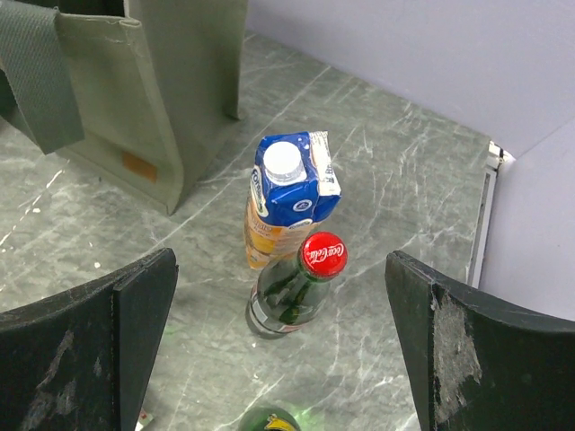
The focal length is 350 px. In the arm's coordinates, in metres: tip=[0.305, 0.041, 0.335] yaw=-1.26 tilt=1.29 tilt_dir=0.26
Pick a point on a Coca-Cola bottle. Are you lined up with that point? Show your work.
Coca-Cola bottle: at (290, 291)
Where the gripper would land if lowered straight down: (259, 308)
Offset right in the picture ≈ 0.019 m
Offset up in the picture ≈ 0.006 m
Picture right, in the arm's axes = (cos(yaw), sin(yaw)) = (cos(-1.26), sin(-1.26)) = (0.306, -0.952)
Picture up, in the arm's axes = (-sin(yaw), cos(yaw)) = (0.952, 0.306)
Move = offset right × picture right + offset up × picture up = 0.019 × (0.306, -0.952) + 0.006 × (0.952, 0.306) = (0.012, -0.016) m
New position = tip + move = (0.305, 0.041) + (0.012, -0.016) = (0.317, 0.025) m
Distance to move = √(0.012² + (-0.016)²) = 0.02000 m
Lined up (within 0.02 m)? 0.02000 ≥ 0.02, so no
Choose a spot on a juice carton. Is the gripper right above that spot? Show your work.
Juice carton: at (294, 186)
Where the gripper would land if lowered straight down: (259, 308)
Offset right in the picture ≈ 0.020 m
Offset up in the picture ≈ 0.084 m
Picture right, in the arm's axes = (cos(yaw), sin(yaw)) = (cos(-1.26), sin(-1.26)) = (0.306, -0.952)
Picture up, in the arm's axes = (-sin(yaw), cos(yaw)) = (0.952, 0.306)
Move = offset right × picture right + offset up × picture up = 0.020 × (0.306, -0.952) + 0.084 × (0.952, 0.306) = (0.086, 0.007) m
New position = tip + move = (0.305, 0.041) + (0.086, 0.007) = (0.391, 0.048) m
Distance to move = √(0.086² + 0.007²) = 0.086 m
Lined up (within 0.02 m)? 0.086 ≥ 0.02, so no
